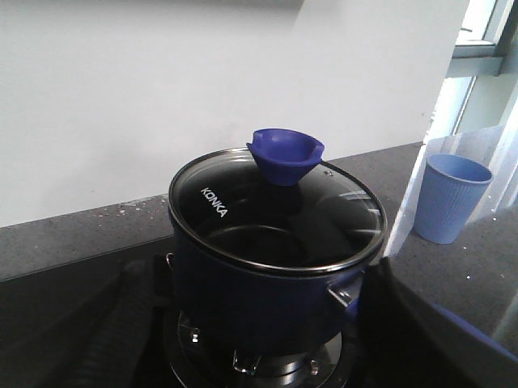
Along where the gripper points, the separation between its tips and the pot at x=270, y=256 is 11.7 cm.
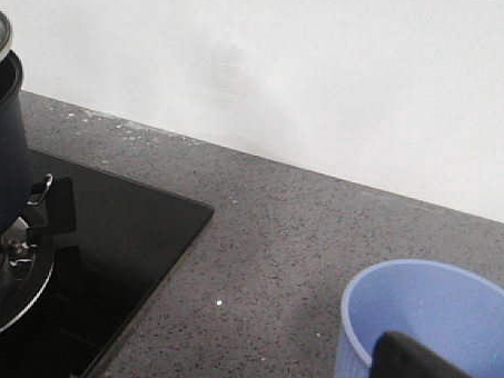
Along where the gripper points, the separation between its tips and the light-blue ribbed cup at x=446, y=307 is 12.7 cm.
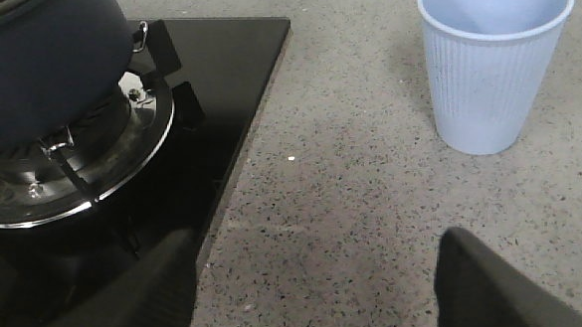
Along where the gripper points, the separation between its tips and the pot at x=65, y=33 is 18.9 cm.
